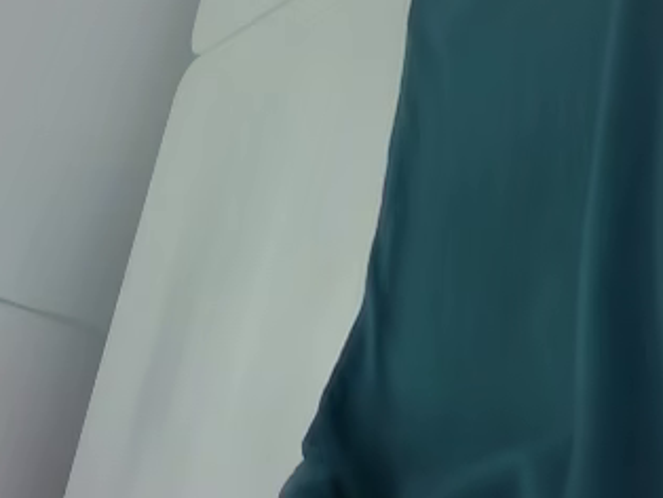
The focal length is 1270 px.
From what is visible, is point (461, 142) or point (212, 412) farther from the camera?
point (212, 412)

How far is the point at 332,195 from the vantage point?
0.65 m

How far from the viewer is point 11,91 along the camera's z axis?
0.95 meters

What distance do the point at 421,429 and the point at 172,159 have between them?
465 millimetres

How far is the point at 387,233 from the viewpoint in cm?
55.5

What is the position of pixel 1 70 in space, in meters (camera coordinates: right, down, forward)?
(-0.248, -0.134, 0.944)

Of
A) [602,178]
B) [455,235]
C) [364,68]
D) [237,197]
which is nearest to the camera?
[602,178]

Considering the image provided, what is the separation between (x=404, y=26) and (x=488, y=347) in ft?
0.71

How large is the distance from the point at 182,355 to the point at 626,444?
0.41m

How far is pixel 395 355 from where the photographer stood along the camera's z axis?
526mm

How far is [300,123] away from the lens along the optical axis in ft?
2.36

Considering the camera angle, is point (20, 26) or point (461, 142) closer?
point (461, 142)

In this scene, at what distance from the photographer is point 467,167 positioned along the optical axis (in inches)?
21.11

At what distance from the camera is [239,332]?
0.71 metres

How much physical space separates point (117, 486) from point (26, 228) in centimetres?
23.9

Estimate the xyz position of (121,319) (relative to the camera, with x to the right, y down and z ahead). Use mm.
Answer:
(-149, 50, 899)

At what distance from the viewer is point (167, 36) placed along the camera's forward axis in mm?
1003

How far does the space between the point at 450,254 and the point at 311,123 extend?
0.20 meters

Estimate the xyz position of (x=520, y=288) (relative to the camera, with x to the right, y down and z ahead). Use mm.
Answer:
(69, 14, 478)

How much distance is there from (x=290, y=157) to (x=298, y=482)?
243mm

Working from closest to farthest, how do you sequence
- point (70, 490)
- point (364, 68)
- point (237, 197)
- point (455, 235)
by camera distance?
point (455, 235) < point (364, 68) < point (237, 197) < point (70, 490)

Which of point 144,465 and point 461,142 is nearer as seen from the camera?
point 461,142

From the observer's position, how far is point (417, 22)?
0.61 m
